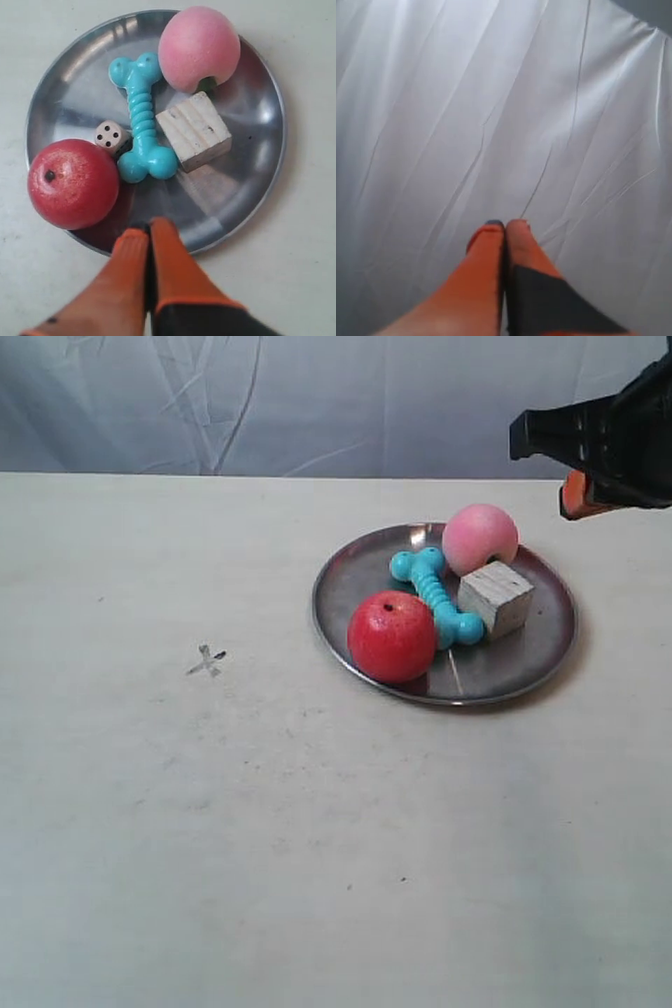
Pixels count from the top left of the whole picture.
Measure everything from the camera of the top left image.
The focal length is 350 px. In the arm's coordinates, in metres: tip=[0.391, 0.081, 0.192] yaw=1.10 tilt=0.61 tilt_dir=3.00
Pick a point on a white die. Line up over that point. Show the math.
White die: pixel (110, 134)
Going straight down, the gripper lands at: (195, 236)
Error right in the picture: about -0.078 m
Error up in the picture: about 0.094 m
Picture right, in the arm's axes = (cos(yaw), sin(yaw)) = (cos(1.10), sin(1.10)) = (0.454, 0.891)
Picture up, in the arm's axes = (-sin(yaw), cos(yaw)) = (-0.891, 0.454)
Move = error right * picture right + error up * picture up = -0.078 * (0.454, 0.891) + 0.094 * (-0.891, 0.454) = (-0.119, -0.027) m
Goal = tip + move = (0.391, 0.081) + (-0.119, -0.027) = (0.272, 0.054) m
Distance to move = sqrt((-0.119)^2 + (-0.027)^2) = 0.122 m
Lined up to begin with (within 0.02 m)? 0.122 >= 0.02, so no
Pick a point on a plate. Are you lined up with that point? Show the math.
Plate: pixel (75, 91)
Going straight down, the gripper lands at: (195, 236)
Error right in the picture: about -0.133 m
Error up in the picture: about 0.155 m
Picture right, in the arm's axes = (cos(yaw), sin(yaw)) = (cos(1.10), sin(1.10)) = (0.454, 0.891)
Picture up, in the arm's axes = (-sin(yaw), cos(yaw)) = (-0.891, 0.454)
Move = error right * picture right + error up * picture up = -0.133 * (0.454, 0.891) + 0.155 * (-0.891, 0.454) = (-0.198, -0.048) m
Goal = tip + move = (0.391, 0.081) + (-0.198, -0.048) = (0.193, 0.033) m
Distance to move = sqrt((-0.198)^2 + (-0.048)^2) = 0.204 m
Lined up (within 0.02 m)? 0.204 >= 0.02, so no
